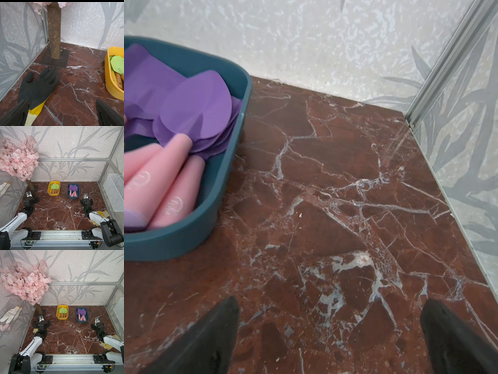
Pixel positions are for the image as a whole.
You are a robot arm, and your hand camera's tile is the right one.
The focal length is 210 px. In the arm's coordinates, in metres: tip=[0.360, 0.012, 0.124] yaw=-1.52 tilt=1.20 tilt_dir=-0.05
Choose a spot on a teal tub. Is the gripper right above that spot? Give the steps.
Teal tub: pixel (133, 246)
Where the gripper would land: (294, 344)
Offset right in the image: about -0.123 m
Offset up in the image: about 0.041 m
Image right, in the arm's axes = (cos(yaw), sin(yaw)) = (cos(-1.52), sin(-1.52)) = (0.051, -0.999)
Image up, in the arm's axes = (-sin(yaw), cos(yaw)) = (0.999, 0.051)
Move = offset right * image right + offset up * image up = -0.123 * (0.051, -0.999) + 0.041 * (0.999, 0.051) = (0.035, 0.125) m
Target = tip + move = (0.360, 0.012) + (0.035, 0.125) = (0.395, 0.137) m
Distance to move = sqrt(0.035^2 + 0.125^2) = 0.130 m
Lined up (within 0.02 m)? 0.130 >= 0.02, so no
